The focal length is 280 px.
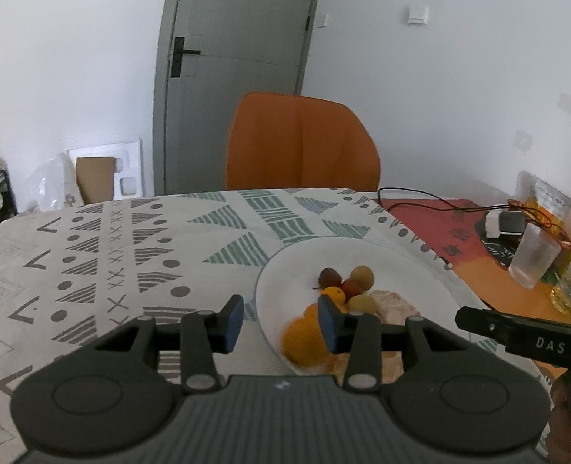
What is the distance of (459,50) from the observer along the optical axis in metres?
0.643

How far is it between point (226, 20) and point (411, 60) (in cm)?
99.2

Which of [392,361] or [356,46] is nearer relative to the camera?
[392,361]

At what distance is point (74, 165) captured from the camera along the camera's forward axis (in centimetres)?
117.0

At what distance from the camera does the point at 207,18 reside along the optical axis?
1107 mm

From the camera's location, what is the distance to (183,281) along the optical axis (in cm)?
25.4

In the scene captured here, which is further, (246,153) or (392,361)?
(246,153)

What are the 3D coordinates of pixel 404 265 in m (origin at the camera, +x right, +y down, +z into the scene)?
(0.135, 0.038, 0.290)

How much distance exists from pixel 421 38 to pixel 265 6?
3.056ft

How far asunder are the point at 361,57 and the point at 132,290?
131.9 cm

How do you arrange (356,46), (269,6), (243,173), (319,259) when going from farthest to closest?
(269,6), (356,46), (243,173), (319,259)

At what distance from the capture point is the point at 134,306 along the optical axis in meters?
0.213

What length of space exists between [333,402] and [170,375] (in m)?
0.171

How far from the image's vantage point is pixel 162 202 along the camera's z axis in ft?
1.266

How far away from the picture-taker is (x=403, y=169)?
100.1cm

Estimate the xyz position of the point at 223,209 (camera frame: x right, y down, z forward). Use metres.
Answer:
(-0.090, -0.033, 0.395)

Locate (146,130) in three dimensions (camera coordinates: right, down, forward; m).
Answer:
(-0.766, -0.564, 1.309)

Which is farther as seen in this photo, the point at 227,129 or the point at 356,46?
the point at 227,129

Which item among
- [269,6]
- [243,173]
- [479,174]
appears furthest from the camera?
[269,6]

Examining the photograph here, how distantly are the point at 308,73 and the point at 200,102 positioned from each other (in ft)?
2.190

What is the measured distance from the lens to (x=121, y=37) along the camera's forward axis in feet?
3.166

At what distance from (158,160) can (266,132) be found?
40.85 inches

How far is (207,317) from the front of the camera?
100 millimetres
